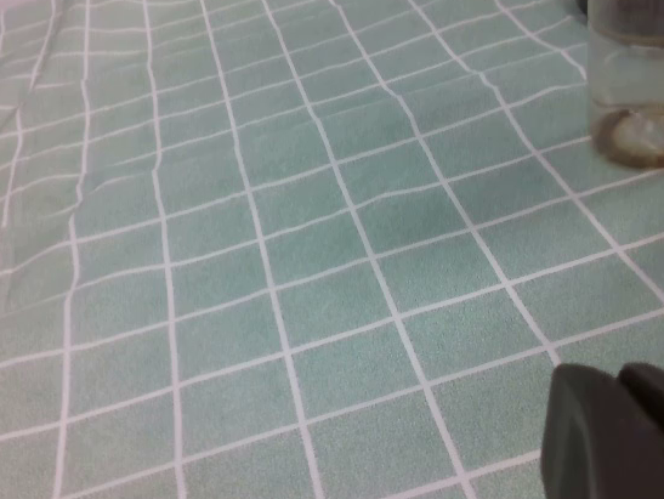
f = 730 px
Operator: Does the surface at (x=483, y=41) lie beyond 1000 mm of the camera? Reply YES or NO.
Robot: NO.
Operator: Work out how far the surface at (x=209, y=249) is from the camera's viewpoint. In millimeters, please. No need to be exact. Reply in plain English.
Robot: About 369 mm.
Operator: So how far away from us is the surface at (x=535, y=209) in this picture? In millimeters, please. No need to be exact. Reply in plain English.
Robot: 338 mm from the camera.
